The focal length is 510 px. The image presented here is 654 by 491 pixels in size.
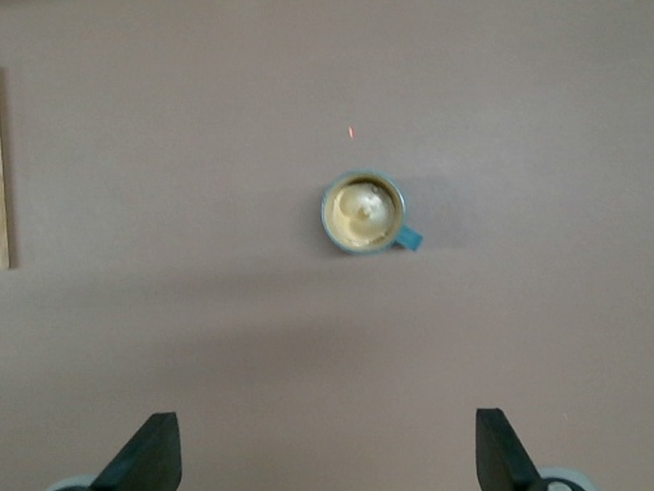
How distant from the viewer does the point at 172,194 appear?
603 mm

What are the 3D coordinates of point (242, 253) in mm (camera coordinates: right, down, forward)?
(-97, 9, 598)

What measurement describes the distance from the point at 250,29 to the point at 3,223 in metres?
0.37

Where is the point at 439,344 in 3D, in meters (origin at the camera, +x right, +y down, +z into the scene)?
(0.131, 0.115, 0.581)

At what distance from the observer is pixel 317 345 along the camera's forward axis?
0.59 m

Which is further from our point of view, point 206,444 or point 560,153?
point 206,444

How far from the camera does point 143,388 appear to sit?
61.7 cm

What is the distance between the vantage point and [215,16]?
1.930 feet

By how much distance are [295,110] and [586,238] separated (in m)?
0.37

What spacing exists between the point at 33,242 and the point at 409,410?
1.603 feet

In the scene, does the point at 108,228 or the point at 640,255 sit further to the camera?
the point at 108,228

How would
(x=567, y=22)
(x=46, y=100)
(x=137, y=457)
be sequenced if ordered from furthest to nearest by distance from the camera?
(x=46, y=100) > (x=567, y=22) > (x=137, y=457)

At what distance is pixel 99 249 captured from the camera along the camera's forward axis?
2.013 ft

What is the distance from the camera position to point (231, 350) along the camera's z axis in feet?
1.98

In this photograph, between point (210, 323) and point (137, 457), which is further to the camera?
point (210, 323)

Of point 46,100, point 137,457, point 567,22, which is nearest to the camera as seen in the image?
point 137,457

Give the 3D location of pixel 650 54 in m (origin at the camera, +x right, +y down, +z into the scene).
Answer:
(0.369, -0.219, 0.543)

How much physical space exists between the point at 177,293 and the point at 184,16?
0.32 metres

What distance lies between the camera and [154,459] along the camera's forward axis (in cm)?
13.6

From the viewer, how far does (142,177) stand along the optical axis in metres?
0.60

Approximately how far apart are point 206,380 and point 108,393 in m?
0.12

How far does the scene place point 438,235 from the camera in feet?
1.89

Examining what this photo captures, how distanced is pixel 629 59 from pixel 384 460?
0.55 m
